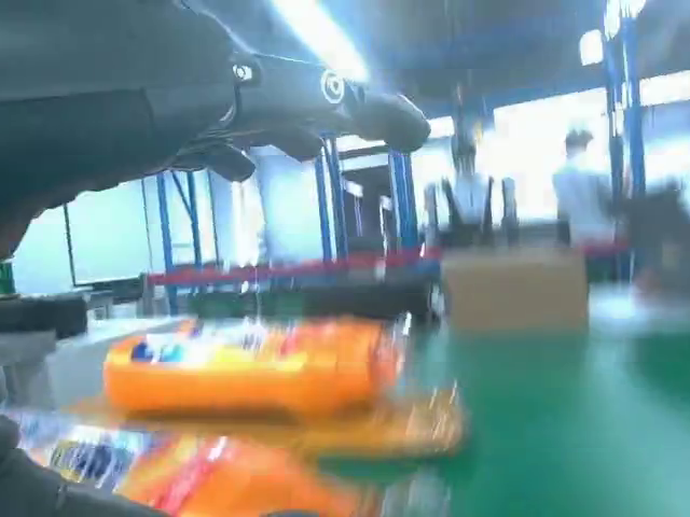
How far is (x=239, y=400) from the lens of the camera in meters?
0.395

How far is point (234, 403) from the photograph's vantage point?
1.303 feet

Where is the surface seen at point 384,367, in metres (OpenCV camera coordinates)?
(0.031, 0.089, 0.378)

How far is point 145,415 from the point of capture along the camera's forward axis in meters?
0.431

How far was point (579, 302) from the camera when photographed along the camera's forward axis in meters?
0.703

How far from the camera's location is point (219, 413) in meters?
0.406

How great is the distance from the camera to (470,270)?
2.441 ft

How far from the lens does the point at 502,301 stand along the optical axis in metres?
0.729

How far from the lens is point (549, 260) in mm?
714

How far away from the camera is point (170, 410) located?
42.0 cm

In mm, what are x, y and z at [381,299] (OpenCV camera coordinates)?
(62, 74, 823)

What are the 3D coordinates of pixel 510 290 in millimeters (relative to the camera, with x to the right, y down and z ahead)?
(254, 49, 727)
